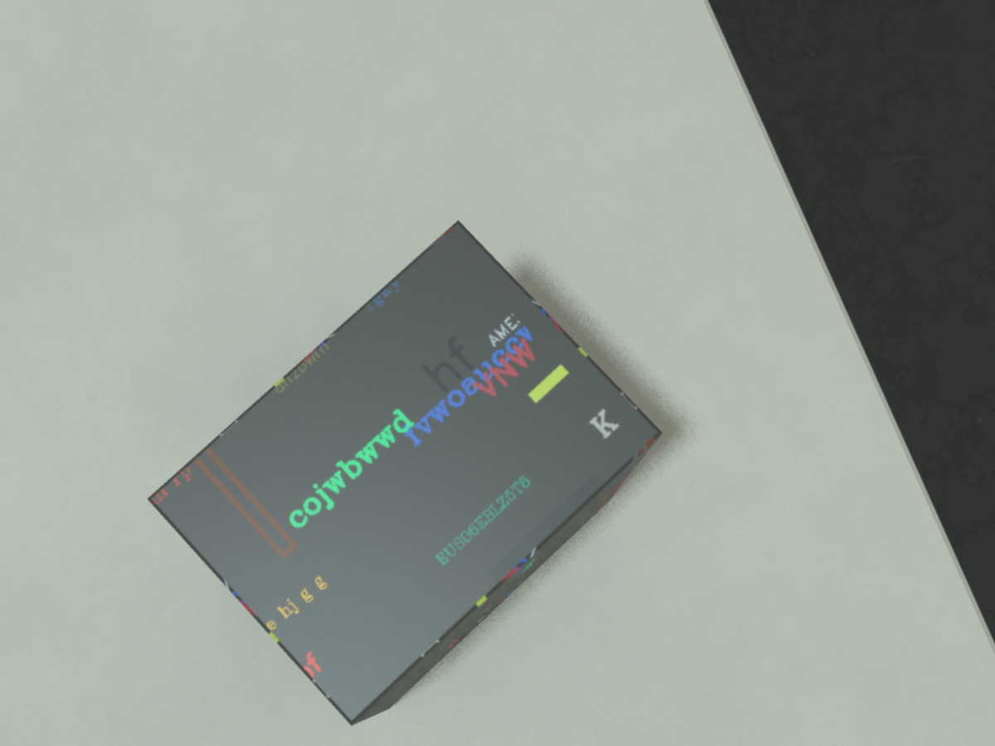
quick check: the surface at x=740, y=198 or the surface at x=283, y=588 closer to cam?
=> I'd say the surface at x=283, y=588.
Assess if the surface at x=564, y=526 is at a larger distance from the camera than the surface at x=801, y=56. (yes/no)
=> No
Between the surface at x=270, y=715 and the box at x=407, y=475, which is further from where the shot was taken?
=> It would be the surface at x=270, y=715.
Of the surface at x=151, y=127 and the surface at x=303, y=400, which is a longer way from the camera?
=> My answer is the surface at x=151, y=127.
